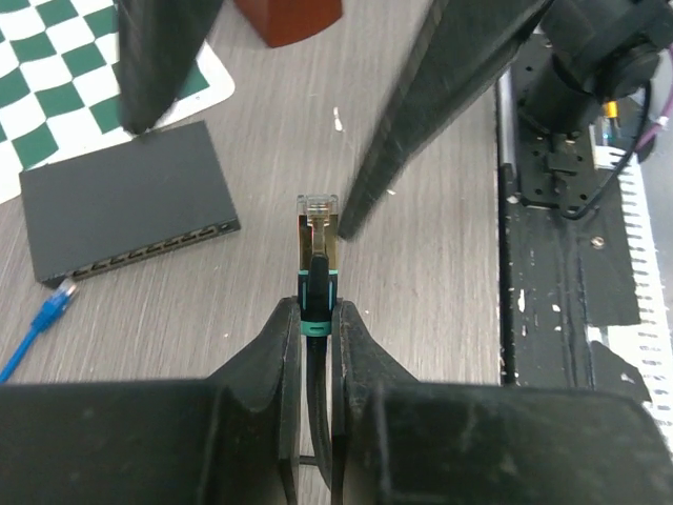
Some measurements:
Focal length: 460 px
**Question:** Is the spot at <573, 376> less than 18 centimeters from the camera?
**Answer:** no

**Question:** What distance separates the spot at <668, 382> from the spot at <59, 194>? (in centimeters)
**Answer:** 50.6 centimeters

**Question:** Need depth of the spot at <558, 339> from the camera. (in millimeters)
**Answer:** 369 millimeters

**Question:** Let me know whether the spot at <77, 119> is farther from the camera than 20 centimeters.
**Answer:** yes

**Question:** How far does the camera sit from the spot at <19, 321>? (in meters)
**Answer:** 0.342 meters

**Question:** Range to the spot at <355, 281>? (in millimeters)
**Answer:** 375 millimeters

